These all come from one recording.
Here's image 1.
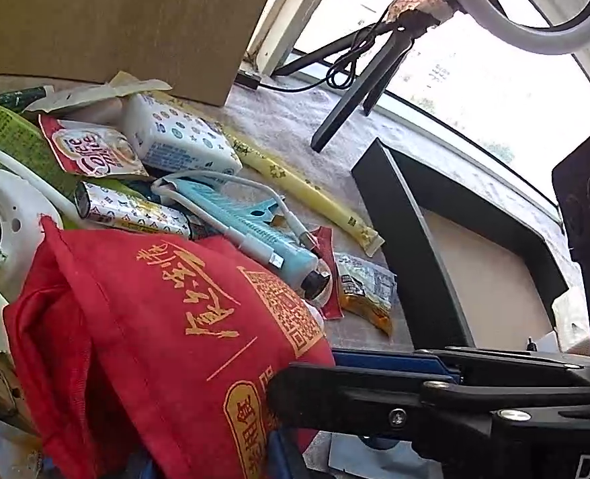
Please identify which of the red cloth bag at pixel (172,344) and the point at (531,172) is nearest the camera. the red cloth bag at pixel (172,344)
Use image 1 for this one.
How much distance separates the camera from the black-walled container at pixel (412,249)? 314 mm
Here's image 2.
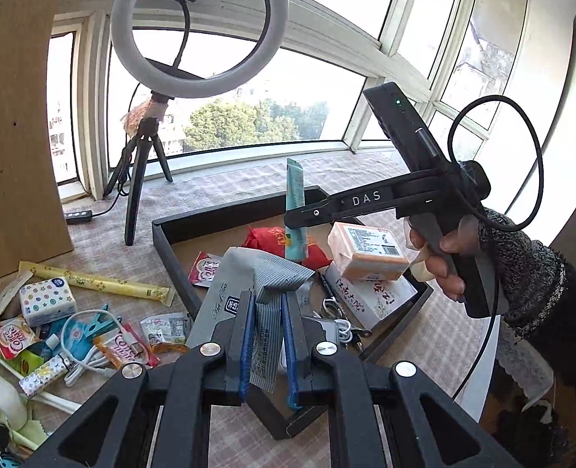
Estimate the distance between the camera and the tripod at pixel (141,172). 327 mm
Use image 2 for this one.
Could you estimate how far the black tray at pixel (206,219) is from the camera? 388 mm
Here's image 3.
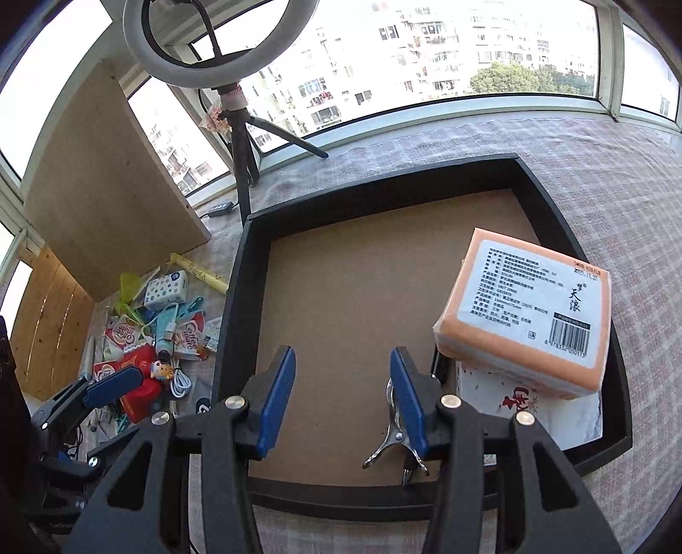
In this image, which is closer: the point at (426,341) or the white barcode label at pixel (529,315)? the white barcode label at pixel (529,315)
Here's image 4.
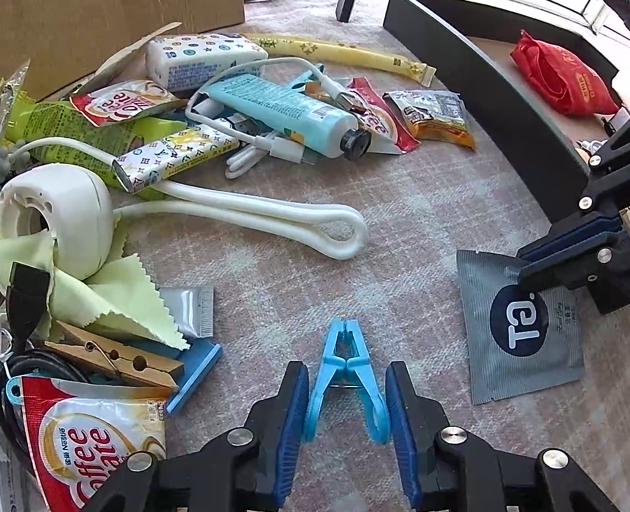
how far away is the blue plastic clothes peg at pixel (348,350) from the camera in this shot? 129 mm
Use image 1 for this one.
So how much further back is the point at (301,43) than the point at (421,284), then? 210 mm
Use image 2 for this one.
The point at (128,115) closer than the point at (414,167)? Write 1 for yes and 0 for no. 0
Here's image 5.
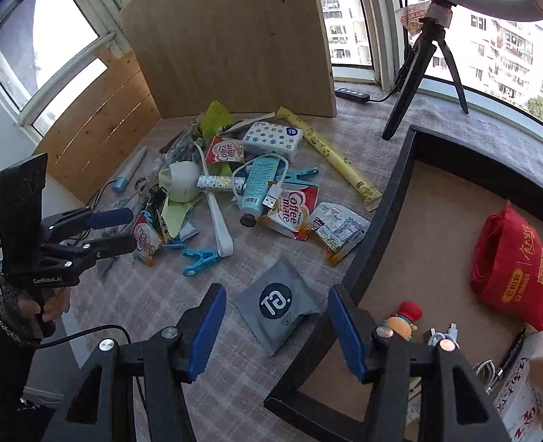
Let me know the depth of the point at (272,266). 242 mm
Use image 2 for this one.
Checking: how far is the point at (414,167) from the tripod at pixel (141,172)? 349 mm
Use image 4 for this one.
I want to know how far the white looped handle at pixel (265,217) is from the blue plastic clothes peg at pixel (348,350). 68 mm
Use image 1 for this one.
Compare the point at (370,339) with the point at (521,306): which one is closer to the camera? the point at (370,339)
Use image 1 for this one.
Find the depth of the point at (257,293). 133 mm
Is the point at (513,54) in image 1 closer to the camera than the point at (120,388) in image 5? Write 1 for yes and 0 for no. 0
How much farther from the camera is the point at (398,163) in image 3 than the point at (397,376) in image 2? 287 mm
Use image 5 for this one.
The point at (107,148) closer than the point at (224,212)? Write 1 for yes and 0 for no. 0
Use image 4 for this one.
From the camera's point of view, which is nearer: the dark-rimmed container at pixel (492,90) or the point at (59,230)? the point at (59,230)
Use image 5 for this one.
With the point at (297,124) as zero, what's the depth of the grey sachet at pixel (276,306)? -123 mm
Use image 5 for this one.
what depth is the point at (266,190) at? 263 mm
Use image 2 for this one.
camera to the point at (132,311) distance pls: 269 mm
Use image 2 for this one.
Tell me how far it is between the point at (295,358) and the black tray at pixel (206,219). 341 mm
